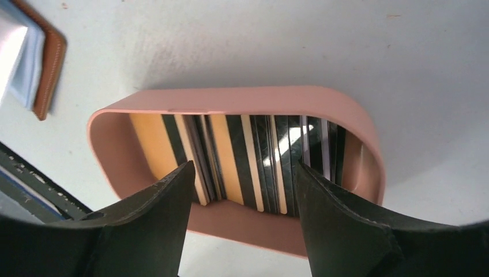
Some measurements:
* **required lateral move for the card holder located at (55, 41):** Left
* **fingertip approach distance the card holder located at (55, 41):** 4 inches
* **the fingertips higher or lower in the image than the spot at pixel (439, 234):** Higher
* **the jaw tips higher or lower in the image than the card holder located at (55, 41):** Lower
